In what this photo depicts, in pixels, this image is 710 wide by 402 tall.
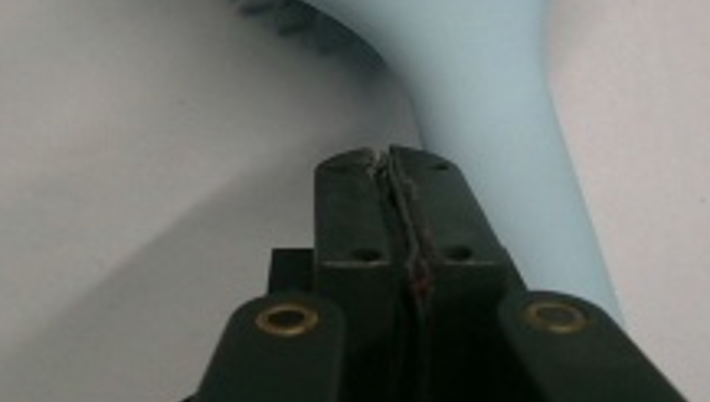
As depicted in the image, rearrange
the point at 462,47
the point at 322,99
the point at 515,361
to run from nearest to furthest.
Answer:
the point at 515,361 → the point at 462,47 → the point at 322,99

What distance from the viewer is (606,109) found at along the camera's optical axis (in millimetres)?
137

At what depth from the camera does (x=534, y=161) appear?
104 mm

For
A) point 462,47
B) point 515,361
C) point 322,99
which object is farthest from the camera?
point 322,99

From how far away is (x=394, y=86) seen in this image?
0.128 meters

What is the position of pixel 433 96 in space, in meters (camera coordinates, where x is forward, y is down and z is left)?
(0.104, -0.015, -0.011)

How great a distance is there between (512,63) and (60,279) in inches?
2.97

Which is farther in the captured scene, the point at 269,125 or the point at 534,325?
the point at 269,125

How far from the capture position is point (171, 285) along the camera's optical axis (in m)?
0.113

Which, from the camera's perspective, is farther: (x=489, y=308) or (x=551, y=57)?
(x=551, y=57)

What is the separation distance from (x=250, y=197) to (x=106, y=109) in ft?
0.089

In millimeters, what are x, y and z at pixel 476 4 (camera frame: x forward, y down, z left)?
(102, -27, -17)

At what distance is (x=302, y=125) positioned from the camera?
0.402 feet

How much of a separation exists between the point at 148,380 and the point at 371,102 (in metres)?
0.060

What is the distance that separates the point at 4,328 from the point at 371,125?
0.222ft

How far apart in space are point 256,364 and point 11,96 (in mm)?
70

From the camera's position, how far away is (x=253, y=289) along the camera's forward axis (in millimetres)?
116

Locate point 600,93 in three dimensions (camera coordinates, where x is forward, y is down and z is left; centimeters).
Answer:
(13.8, -2.0, -4.7)

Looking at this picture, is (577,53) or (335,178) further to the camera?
(577,53)

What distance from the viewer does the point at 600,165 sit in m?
0.135

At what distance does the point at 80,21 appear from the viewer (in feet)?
0.384

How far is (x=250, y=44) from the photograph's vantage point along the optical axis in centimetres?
12.3

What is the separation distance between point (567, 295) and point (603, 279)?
29 mm
